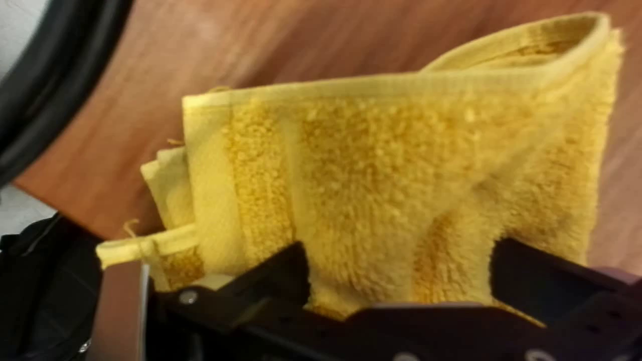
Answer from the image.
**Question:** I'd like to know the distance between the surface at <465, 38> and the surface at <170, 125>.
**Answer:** 12.9 centimetres

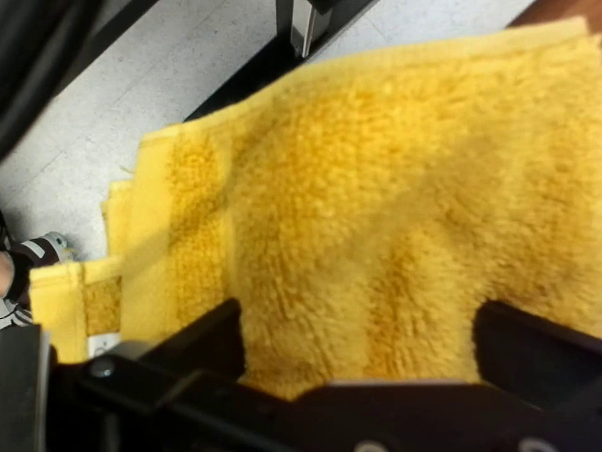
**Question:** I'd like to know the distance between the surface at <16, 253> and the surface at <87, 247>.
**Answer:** 15.2 centimetres

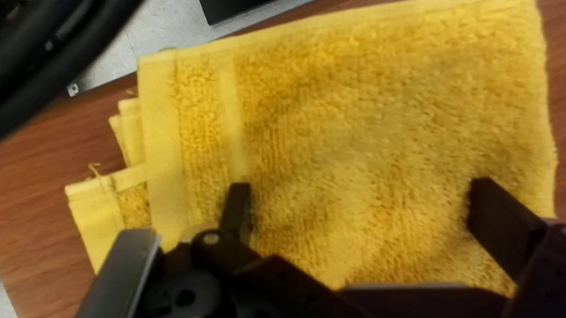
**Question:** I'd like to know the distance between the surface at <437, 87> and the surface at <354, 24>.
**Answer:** 4.0 centimetres

